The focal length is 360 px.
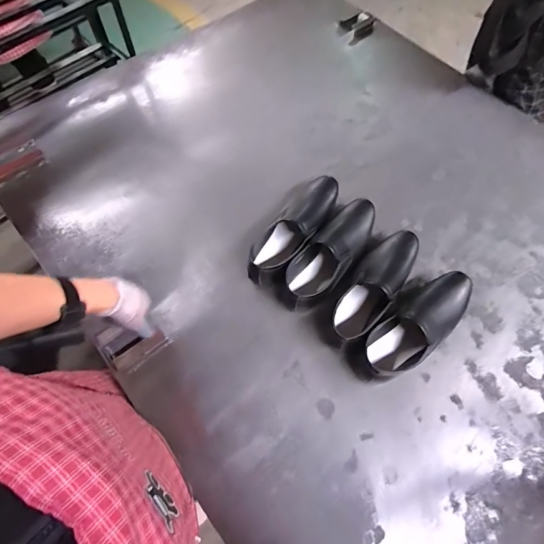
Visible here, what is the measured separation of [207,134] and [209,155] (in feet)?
0.204

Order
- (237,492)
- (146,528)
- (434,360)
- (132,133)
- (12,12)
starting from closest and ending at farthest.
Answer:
(146,528), (237,492), (434,360), (132,133), (12,12)

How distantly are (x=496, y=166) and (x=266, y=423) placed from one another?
0.778m

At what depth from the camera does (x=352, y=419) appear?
2.106 feet

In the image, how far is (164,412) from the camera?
66.2 cm

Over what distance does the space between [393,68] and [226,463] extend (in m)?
1.156

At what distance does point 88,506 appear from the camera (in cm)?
22.2

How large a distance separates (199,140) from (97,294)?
55.5 cm

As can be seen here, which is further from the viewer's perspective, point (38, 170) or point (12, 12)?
point (12, 12)

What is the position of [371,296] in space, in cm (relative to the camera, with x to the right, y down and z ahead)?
(20.2, 5.0, 73.9)

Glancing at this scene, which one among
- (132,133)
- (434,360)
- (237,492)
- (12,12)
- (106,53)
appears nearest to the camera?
(237,492)

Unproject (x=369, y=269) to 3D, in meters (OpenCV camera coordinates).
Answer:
(0.188, -0.005, 0.705)

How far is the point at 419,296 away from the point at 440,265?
120 millimetres

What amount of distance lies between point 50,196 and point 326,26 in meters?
0.931

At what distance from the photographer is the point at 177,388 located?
2.227 ft

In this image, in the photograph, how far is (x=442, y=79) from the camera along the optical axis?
108.9 centimetres

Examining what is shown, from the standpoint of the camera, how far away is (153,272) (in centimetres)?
78.3

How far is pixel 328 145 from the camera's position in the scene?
938 mm

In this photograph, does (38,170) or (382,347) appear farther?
(38,170)

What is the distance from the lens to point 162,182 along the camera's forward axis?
2.898 feet

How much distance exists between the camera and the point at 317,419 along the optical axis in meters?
0.641

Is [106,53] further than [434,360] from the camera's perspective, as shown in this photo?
Yes

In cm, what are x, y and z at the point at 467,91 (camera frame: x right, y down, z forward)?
(54.9, -50.7, 102.4)
